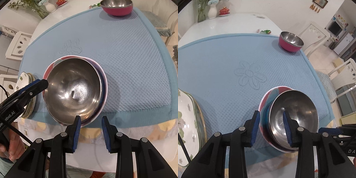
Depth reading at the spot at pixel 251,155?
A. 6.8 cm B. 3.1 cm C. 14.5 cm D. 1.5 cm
C. 14.5 cm

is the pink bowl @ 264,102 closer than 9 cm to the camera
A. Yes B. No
B. No

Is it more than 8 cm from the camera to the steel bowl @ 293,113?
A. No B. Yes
B. Yes

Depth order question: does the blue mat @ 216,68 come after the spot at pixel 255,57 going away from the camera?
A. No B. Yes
A. No

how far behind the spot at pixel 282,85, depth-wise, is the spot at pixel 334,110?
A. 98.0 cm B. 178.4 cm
A. 98.0 cm

